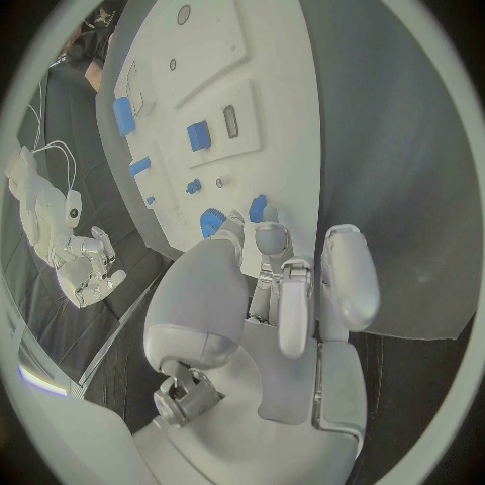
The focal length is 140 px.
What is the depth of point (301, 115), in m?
0.085
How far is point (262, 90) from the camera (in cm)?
8.6
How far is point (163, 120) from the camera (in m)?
0.146
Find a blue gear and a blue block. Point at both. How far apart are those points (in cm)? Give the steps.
Blue gear: at (211, 221), depth ≈ 19.1 cm
Blue block: at (199, 136), depth ≈ 11.6 cm
Offset across the image ≈ 6.0 cm
Depth offset = 19.1 - 11.6 = 7.5 cm
Distance = √(offset across the image² + depth offset²) = √(6.0² + 7.5²) = 9.6 cm
